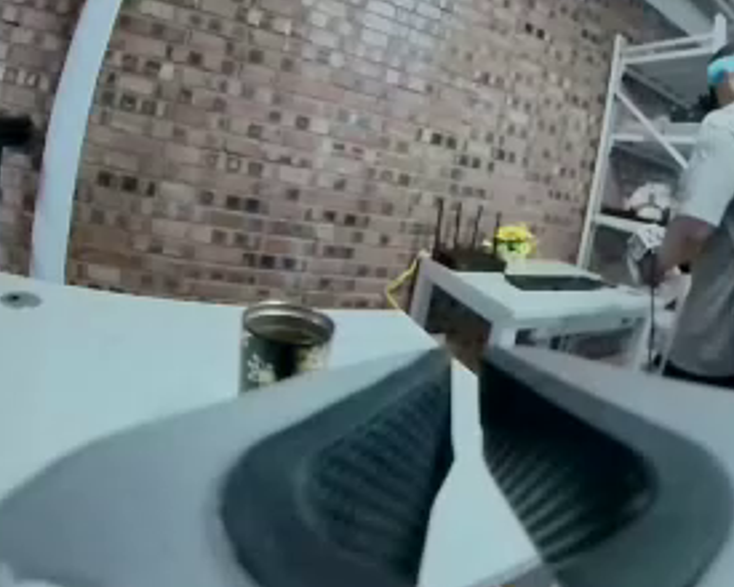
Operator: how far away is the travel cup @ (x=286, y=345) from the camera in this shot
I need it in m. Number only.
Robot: 0.336
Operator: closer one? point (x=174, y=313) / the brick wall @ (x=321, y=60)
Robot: point (x=174, y=313)
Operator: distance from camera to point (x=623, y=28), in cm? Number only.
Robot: 148.6
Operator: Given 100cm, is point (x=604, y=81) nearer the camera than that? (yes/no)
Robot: no
